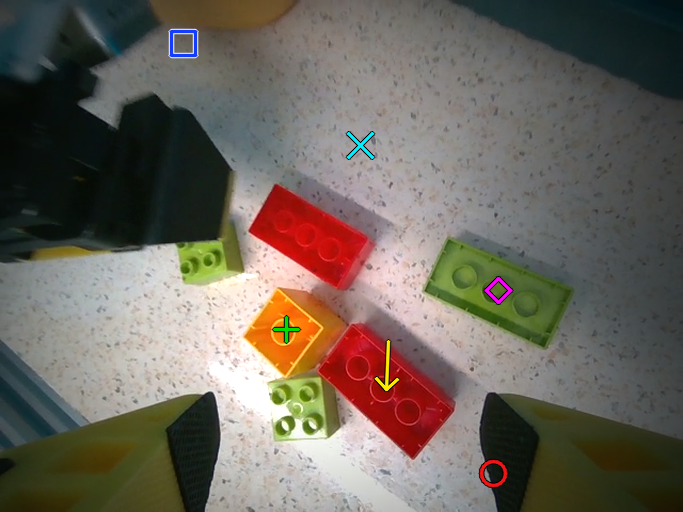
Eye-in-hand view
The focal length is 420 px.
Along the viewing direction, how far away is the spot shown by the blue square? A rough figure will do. 30 cm.
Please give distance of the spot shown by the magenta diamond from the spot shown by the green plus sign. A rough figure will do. 11 cm.
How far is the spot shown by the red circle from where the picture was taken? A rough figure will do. 9 cm.
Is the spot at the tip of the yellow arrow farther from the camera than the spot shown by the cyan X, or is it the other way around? The spot shown by the cyan X.
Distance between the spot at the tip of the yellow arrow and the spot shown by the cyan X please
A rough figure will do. 14 cm.
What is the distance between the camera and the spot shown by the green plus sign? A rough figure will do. 21 cm.
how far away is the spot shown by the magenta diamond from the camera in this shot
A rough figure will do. 21 cm.
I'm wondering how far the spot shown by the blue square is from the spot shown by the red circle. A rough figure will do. 33 cm.
